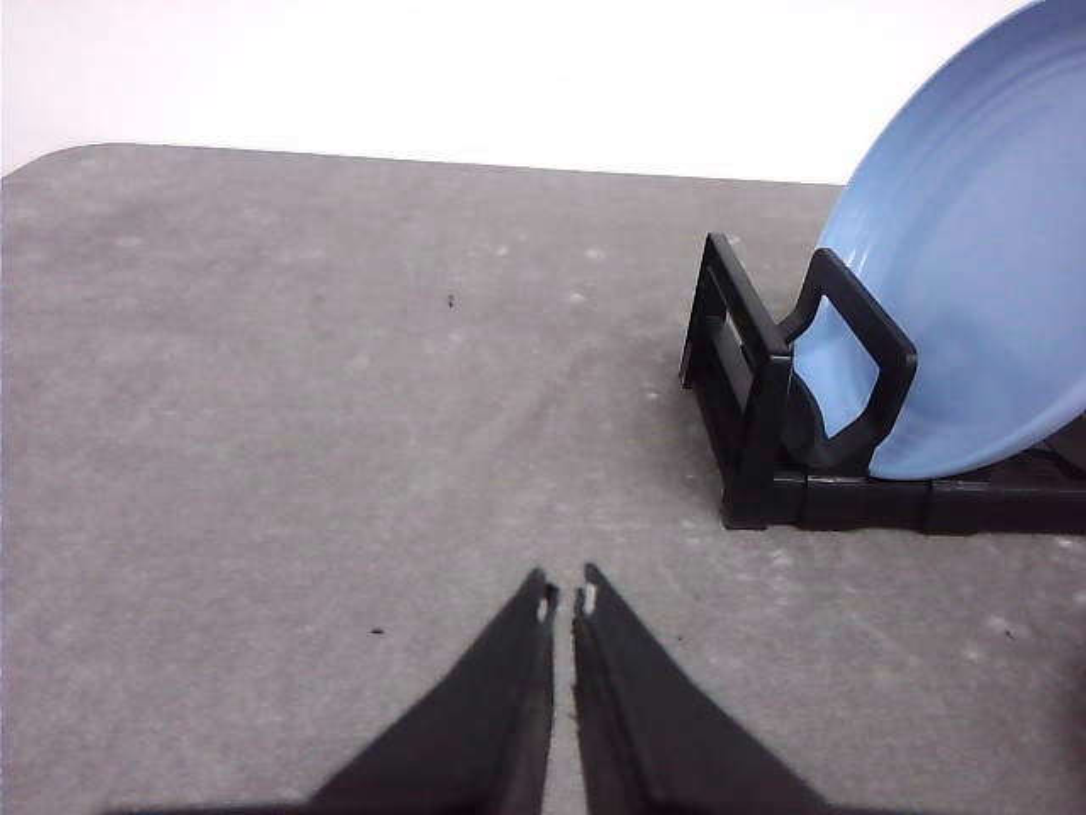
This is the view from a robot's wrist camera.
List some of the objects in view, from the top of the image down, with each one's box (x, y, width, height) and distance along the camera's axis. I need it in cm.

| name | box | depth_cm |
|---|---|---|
| light blue plate | [794, 0, 292, 479] | 34.4 |
| black dish rack | [680, 233, 406, 302] | 31.5 |

